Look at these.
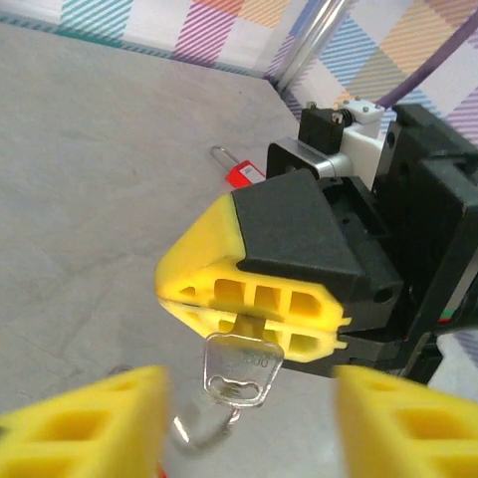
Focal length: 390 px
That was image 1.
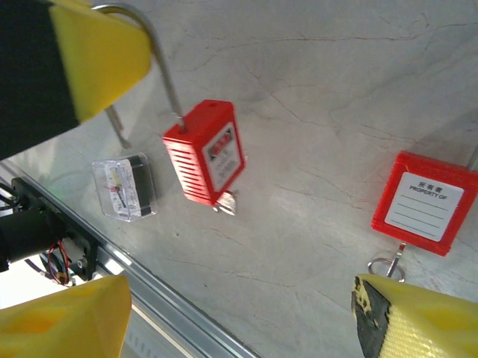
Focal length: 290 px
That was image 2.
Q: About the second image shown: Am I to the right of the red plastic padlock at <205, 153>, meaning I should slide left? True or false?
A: True
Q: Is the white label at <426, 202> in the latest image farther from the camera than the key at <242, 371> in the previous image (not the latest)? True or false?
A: True
